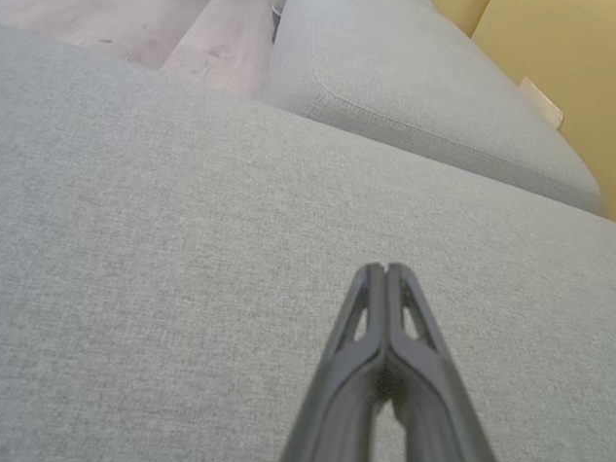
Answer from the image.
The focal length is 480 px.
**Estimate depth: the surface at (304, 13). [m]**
Depth: 1.018 meters.

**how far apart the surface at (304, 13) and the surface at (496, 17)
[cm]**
It's about 78.0 centimeters.

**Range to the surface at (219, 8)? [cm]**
Depth: 194.3 centimeters.

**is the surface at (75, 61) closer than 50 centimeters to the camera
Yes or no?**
Yes

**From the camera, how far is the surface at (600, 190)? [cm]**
About 81.9 centimeters from the camera.

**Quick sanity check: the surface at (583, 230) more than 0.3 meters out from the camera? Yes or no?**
Yes

